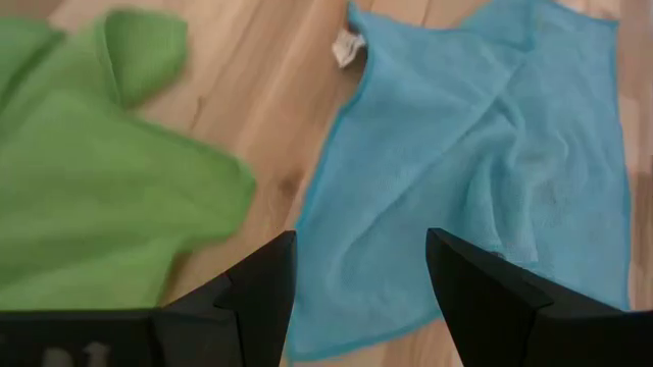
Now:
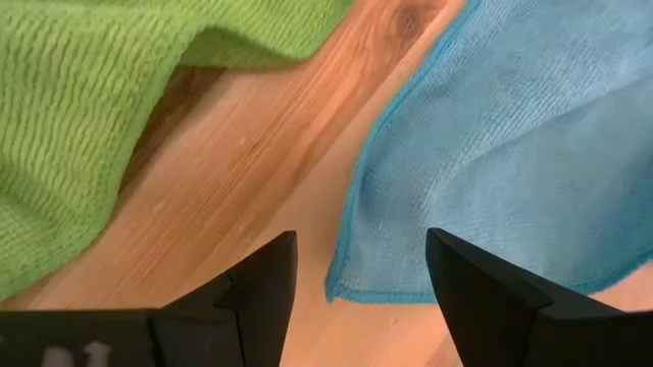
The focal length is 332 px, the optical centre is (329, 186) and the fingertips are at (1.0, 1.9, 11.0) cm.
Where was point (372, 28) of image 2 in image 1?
[269, 198]
